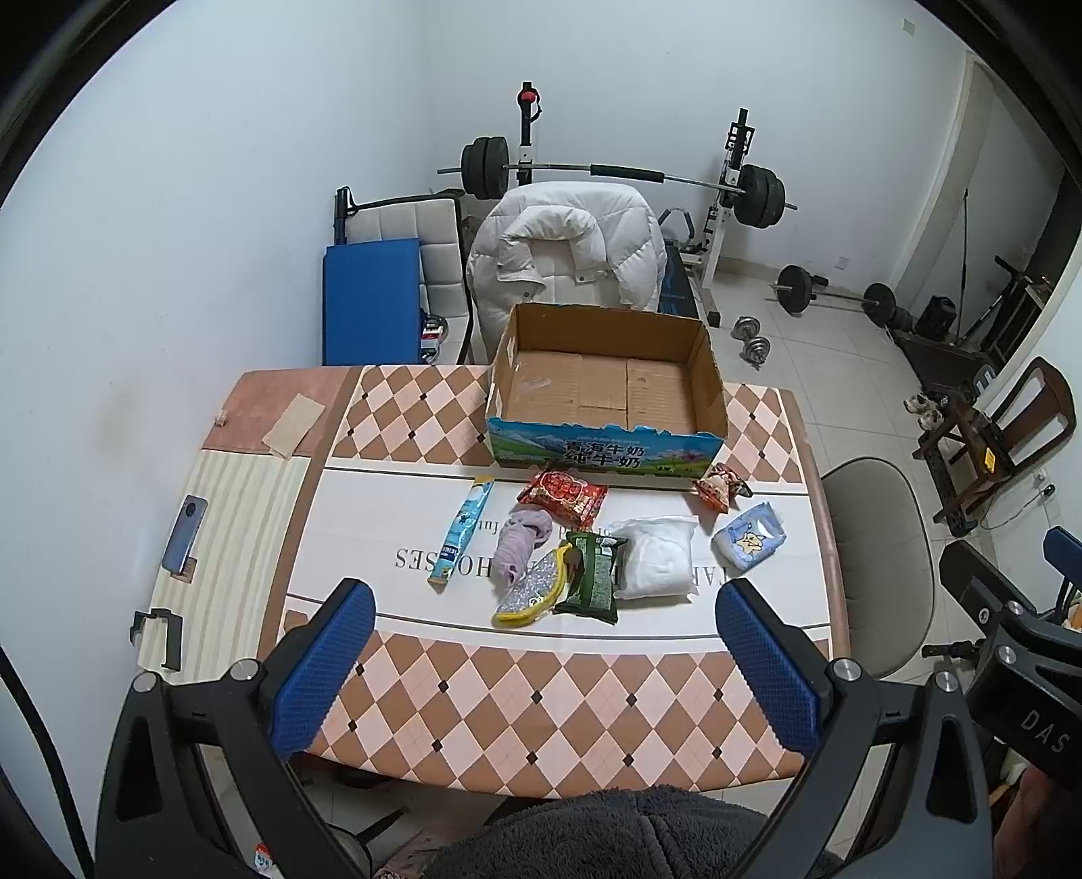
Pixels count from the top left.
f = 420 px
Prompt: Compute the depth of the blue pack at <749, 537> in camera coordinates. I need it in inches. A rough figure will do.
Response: 21 inches

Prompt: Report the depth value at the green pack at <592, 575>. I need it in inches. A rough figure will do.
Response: 20 inches

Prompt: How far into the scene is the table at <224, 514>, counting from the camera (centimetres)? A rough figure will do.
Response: 58 centimetres

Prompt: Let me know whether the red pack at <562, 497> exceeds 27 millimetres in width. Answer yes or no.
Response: yes

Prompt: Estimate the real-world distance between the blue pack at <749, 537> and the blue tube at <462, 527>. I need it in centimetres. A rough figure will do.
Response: 41 centimetres

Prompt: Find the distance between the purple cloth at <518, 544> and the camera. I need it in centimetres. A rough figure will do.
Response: 53 centimetres

